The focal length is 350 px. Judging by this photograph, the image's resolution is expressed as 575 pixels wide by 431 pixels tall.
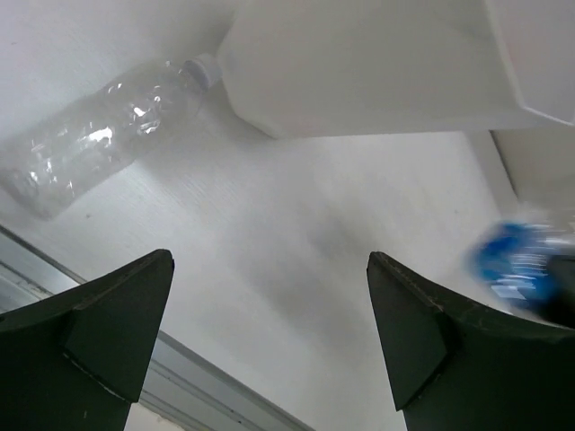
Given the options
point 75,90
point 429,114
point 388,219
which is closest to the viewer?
point 429,114

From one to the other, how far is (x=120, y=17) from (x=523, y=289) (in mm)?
421

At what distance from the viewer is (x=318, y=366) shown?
0.488 meters

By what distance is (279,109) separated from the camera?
1.094 feet

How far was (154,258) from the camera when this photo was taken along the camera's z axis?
0.134 meters

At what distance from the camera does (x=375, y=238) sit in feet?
1.774

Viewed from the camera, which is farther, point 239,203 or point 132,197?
point 239,203

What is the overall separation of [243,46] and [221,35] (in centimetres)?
6.6

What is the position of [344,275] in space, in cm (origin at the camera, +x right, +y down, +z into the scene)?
(9.2, 8.1, 50.9)

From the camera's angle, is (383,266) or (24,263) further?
(24,263)

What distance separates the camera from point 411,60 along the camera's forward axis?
0.202 meters

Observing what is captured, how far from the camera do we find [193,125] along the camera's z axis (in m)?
0.368

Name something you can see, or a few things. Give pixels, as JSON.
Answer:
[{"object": "unlabelled clear bottle", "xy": [99, 135]}]

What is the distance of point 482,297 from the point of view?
0.754 meters

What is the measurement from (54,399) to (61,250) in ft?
0.888

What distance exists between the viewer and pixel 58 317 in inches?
3.10

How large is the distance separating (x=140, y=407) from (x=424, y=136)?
1.856ft

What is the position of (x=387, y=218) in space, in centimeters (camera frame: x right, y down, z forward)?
(16.8, 0.0, 55.5)
